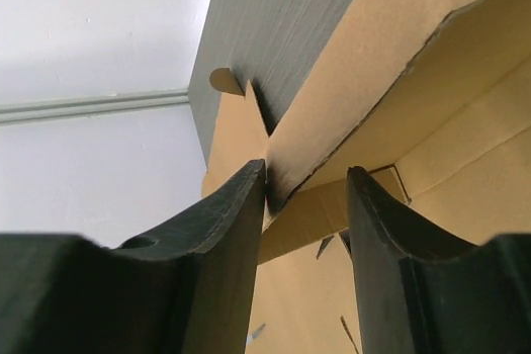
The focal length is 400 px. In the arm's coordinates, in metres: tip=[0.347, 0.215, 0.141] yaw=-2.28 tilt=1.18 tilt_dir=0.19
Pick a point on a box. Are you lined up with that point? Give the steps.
Box: at (470, 79)
Spot straight below the gripper: (304, 174)
Error right in the image: about -0.005 m (measured parallel to the ground, though from here the point appears right of the landing spot)
Error up in the image: about 0.030 m
Image right, in the arm's axes = (cos(yaw), sin(yaw)) = (cos(-2.28), sin(-2.28)) = (-0.651, -0.759)
Image up, in the arm's axes = (-sin(yaw), cos(yaw)) = (0.759, -0.651)
Move = error right * image right + error up * image up = -0.005 * (-0.651, -0.759) + 0.030 * (0.759, -0.651) = (0.026, -0.016) m
New position = tip + move = (0.347, 0.215) + (0.026, -0.016) = (0.373, 0.199) m
Length of the move = sqrt(0.026^2 + (-0.016)^2) = 0.031 m
Lined up (within 0.02 m)? 0.031 >= 0.02, so no
